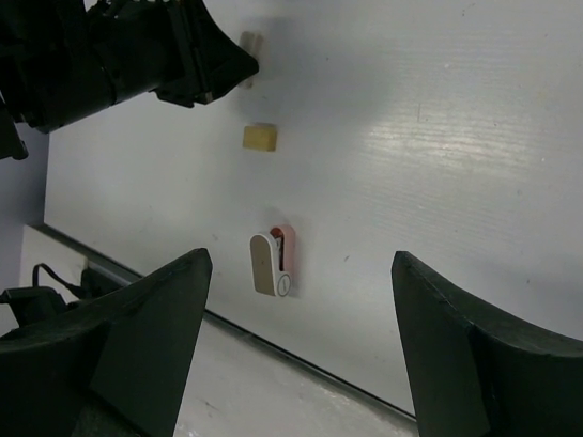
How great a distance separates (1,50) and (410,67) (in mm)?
270

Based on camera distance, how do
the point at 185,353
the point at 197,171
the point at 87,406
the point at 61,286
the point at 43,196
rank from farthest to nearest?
the point at 43,196 → the point at 61,286 → the point at 197,171 → the point at 185,353 → the point at 87,406

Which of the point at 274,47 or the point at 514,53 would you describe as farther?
the point at 274,47

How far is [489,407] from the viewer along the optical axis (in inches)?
2.55

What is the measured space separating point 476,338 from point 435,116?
27.3 centimetres

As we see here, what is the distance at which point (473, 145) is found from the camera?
0.985 ft

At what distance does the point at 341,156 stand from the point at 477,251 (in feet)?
0.453

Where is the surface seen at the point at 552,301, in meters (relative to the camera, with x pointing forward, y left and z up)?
(0.275, -0.178, -0.057)

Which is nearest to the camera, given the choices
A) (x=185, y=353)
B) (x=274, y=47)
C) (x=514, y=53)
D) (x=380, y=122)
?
(x=185, y=353)

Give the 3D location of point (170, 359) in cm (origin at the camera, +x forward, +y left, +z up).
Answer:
(11.5, 3.2, -3.8)

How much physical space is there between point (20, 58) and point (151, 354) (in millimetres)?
222

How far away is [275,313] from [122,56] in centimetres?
26.5

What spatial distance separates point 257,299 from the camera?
1.428 feet

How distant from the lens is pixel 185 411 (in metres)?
0.512

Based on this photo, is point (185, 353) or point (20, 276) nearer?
point (185, 353)

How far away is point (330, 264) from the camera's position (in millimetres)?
381

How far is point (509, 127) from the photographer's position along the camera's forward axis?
285 mm

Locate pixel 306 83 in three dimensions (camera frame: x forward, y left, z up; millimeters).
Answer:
(385, -14, 125)

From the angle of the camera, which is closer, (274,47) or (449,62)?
(449,62)

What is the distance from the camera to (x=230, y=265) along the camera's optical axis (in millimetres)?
455

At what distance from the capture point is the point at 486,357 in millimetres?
66

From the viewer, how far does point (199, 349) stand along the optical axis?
0.486 meters

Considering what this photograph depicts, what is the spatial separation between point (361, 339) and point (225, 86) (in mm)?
259
